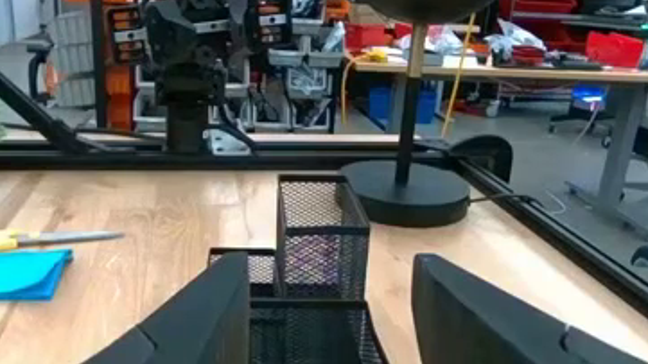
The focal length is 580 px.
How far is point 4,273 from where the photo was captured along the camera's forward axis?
1.441ft

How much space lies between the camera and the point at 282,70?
2.36m

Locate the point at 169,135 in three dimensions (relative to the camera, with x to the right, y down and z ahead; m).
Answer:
(-0.201, -0.061, 0.738)

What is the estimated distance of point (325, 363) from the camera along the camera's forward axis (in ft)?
1.23

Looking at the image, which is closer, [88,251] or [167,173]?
[88,251]

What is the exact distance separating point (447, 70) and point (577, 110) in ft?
10.14

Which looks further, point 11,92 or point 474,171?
point 474,171

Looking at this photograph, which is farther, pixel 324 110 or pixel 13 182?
pixel 324 110

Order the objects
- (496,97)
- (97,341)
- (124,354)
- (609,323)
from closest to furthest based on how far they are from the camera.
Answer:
(124,354) → (97,341) → (609,323) → (496,97)

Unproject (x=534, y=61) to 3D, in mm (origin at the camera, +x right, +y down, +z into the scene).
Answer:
(942, -545, 2709)

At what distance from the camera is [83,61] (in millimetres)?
2623

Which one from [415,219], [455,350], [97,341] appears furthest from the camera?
[415,219]

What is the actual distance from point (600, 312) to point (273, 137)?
52.4 cm

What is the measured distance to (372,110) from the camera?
3697 millimetres

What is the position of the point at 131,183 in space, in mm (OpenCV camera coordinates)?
(-230, 2, 674)

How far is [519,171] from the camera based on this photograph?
370.2cm

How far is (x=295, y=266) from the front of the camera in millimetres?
393

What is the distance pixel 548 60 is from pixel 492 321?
9.504 ft

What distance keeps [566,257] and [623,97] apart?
9.191ft

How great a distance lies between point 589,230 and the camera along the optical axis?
287.0 centimetres

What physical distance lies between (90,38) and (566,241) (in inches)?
97.74

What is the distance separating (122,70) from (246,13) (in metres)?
2.20

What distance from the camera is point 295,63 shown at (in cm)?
227.7
